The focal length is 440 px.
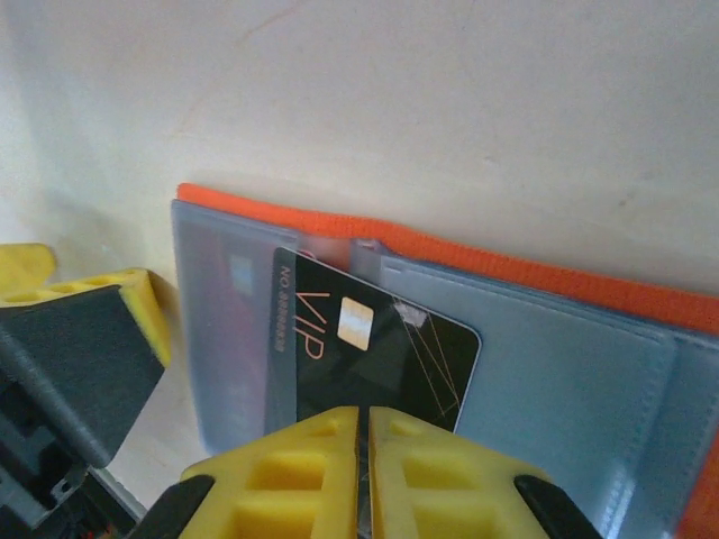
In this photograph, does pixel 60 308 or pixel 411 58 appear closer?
pixel 411 58

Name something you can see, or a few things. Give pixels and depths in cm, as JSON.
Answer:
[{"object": "pockets", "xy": [562, 371], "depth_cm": 7.9}, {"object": "orange card holder", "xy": [506, 274], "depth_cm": 8.4}, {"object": "black VIP card", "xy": [371, 337], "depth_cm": 10.4}]

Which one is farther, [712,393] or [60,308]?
[60,308]

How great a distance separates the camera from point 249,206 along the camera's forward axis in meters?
0.125

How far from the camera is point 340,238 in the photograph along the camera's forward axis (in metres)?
0.104

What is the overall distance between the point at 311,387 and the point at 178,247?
68mm

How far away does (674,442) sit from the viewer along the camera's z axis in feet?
0.233

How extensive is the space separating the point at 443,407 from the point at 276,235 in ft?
0.195

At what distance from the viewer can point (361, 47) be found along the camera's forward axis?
9.2cm

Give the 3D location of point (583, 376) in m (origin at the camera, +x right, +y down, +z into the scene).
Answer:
(0.040, 0.019, 0.078)

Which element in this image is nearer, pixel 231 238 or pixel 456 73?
pixel 456 73

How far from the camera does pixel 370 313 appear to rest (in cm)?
10.2

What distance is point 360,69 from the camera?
0.306 feet

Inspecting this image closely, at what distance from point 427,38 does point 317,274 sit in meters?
0.057

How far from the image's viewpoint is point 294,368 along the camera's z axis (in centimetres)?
12.6

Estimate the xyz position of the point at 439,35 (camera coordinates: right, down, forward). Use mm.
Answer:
(15, -44, 82)

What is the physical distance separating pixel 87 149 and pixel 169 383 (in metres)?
0.102

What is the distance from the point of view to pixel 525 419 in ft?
0.284
